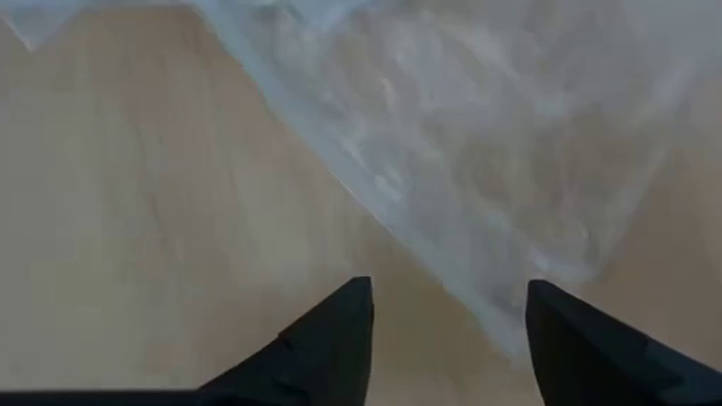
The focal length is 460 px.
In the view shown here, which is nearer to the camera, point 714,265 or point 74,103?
point 714,265

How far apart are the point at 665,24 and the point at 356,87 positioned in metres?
0.101

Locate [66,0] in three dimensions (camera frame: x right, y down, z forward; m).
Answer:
(-0.094, -0.065, 0.160)

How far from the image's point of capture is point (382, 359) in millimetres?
138

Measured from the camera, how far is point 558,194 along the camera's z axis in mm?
139

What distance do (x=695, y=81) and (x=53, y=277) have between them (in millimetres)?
210

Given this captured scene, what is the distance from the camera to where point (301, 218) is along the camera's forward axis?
14.5cm

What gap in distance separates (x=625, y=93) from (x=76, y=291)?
0.182 metres

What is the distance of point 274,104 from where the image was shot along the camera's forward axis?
15.0cm

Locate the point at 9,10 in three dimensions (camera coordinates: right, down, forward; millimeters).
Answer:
(-112, -62, 161)

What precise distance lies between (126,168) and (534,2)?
5.50 inches

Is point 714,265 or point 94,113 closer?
point 714,265

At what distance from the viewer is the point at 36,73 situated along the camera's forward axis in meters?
0.158

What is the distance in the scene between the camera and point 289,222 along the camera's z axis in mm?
146

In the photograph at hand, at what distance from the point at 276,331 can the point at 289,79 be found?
78 millimetres

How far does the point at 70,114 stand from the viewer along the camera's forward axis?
0.156 metres

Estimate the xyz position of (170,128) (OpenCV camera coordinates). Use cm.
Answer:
(-5.9, -2.3, 15.2)

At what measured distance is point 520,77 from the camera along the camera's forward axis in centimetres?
14.3

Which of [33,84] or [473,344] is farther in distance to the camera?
[33,84]

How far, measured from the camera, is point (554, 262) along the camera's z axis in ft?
0.448

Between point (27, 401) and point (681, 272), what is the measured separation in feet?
0.513
